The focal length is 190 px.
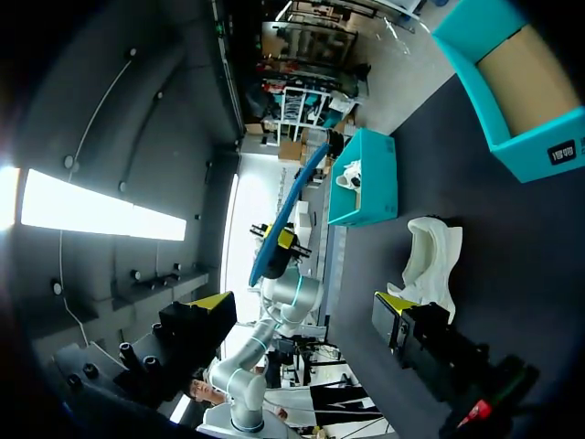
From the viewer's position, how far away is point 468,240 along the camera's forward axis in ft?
0.926

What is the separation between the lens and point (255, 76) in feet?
7.930

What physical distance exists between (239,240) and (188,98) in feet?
11.953

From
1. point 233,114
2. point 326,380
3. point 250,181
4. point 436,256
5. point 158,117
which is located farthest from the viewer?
point 250,181

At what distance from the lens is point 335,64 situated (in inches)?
110.32

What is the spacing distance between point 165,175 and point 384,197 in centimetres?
369.1

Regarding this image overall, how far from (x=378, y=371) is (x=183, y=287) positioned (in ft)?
12.694

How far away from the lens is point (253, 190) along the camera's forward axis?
4.932 m

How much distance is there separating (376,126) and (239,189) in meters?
3.831

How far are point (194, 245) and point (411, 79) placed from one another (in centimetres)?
546.1

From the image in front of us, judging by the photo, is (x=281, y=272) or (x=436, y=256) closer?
(x=436, y=256)

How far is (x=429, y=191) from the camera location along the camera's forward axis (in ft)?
1.382

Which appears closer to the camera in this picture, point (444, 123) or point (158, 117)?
point (444, 123)

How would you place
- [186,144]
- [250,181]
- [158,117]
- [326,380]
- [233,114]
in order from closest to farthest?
[158,117] → [326,380] → [186,144] → [233,114] → [250,181]

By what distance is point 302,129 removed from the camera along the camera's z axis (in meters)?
4.228

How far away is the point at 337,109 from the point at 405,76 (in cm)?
180.1

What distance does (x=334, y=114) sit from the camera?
3.426 m

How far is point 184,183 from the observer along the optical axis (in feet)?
11.630

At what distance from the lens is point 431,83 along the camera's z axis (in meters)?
1.107

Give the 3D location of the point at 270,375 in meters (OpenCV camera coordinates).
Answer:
(-0.520, 2.231, 2.184)

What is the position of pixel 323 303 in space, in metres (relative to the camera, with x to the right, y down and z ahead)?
(0.139, 0.601, 1.397)

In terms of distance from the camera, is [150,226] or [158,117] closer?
[150,226]

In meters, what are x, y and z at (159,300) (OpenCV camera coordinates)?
(-2.336, 1.206, 2.256)
